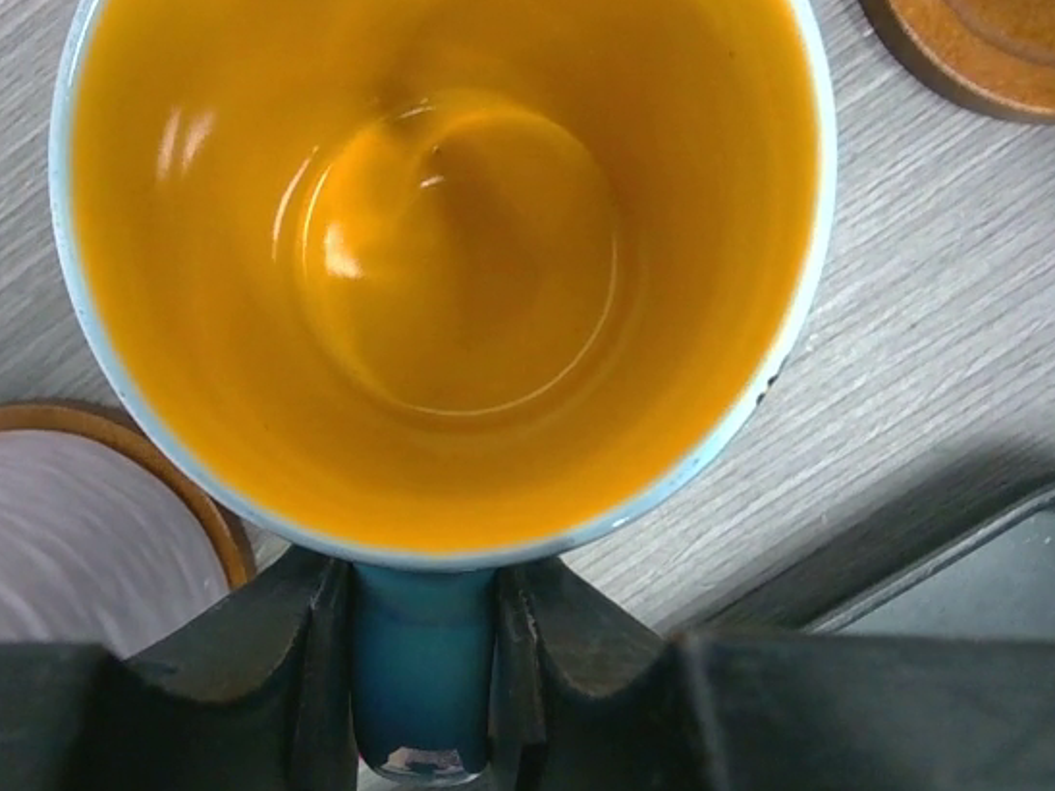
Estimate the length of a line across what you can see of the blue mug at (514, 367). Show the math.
True size ~ 7.1 cm
Edge pixels: (101, 367), (778, 367)
Size in pixels = 778 - 101 = 677 px
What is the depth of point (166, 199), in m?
0.103
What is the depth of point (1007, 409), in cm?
21.6
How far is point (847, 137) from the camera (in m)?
0.205
